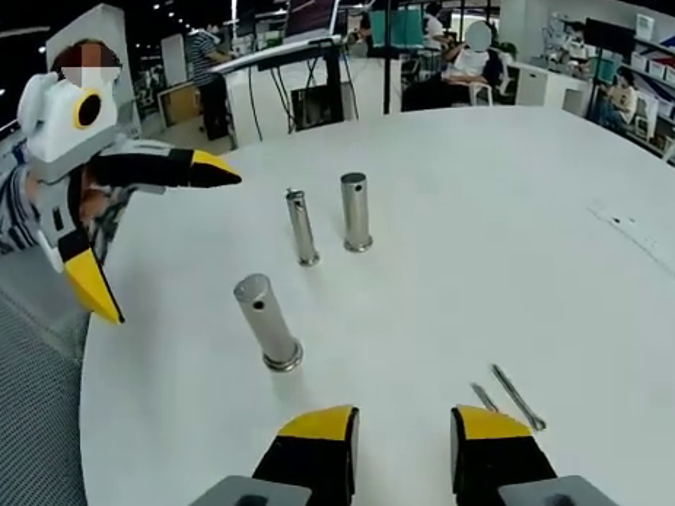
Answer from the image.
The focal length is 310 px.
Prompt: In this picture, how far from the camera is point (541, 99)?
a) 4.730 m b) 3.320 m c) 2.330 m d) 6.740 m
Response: c) 2.330 m

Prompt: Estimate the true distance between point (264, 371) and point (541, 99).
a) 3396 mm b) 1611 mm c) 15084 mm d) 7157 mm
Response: a) 3396 mm

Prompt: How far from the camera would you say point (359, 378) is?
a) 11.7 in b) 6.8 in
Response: b) 6.8 in

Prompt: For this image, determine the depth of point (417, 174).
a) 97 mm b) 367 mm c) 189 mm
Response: b) 367 mm

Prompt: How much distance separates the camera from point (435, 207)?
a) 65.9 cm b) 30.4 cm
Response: b) 30.4 cm

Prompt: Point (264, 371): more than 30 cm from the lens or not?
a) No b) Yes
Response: a) No

